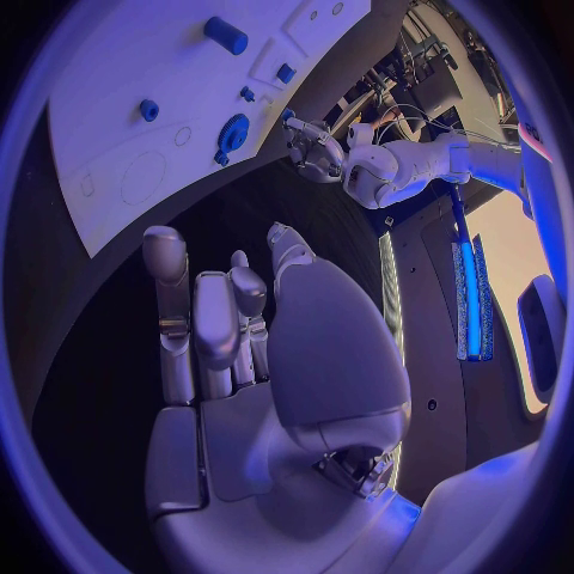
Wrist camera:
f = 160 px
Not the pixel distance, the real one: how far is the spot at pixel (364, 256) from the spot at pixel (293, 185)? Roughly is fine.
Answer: Approx. 1.1 m
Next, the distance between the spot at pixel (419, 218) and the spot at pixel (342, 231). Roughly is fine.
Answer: Approx. 1.5 m
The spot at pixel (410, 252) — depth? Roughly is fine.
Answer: Approx. 1.7 m
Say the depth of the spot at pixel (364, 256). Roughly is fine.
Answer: Approx. 1.8 m
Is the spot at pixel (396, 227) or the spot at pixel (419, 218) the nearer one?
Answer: The spot at pixel (419, 218)
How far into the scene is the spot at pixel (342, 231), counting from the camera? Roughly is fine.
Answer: Approx. 1.7 m
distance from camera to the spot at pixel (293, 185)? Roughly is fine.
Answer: Approx. 1.3 m
